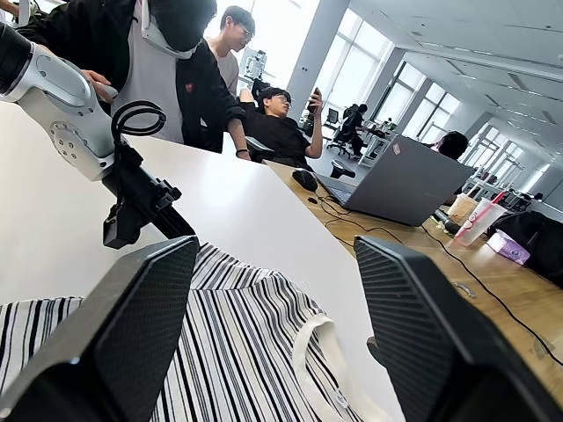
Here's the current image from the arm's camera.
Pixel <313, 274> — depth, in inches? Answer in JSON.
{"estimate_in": 17.0}
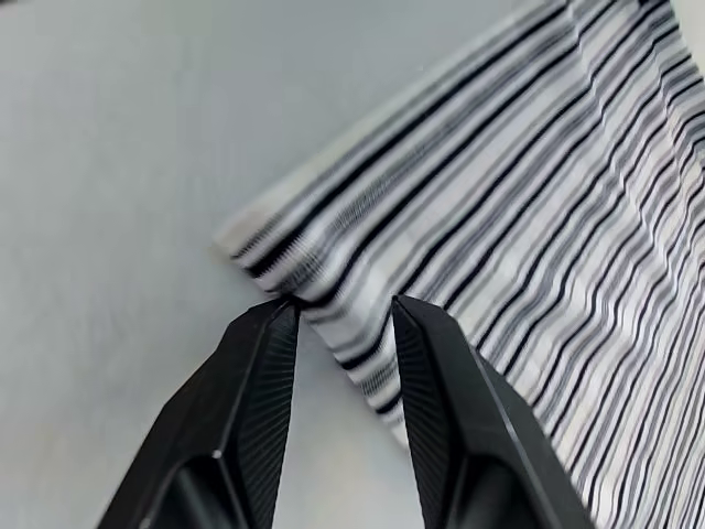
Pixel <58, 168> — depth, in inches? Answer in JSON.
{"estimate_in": 3.1}
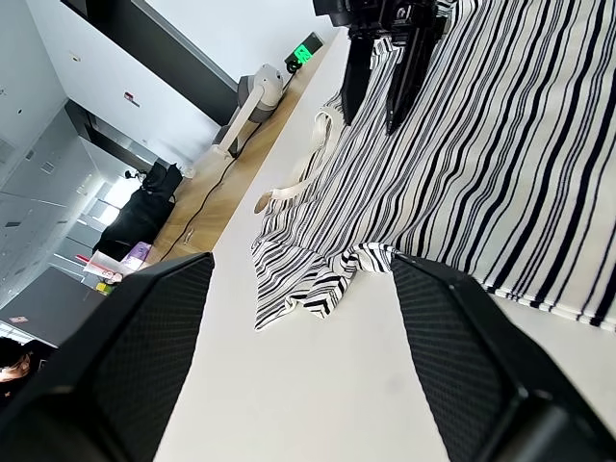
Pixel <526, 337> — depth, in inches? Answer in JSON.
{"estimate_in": 2.2}
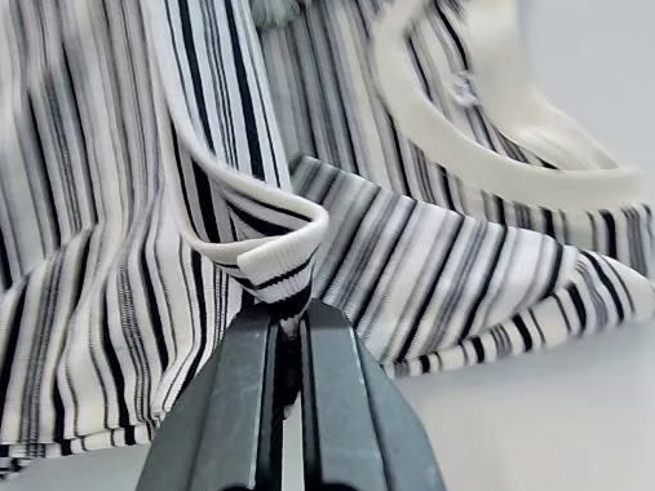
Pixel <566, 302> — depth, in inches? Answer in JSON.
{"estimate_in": 5.4}
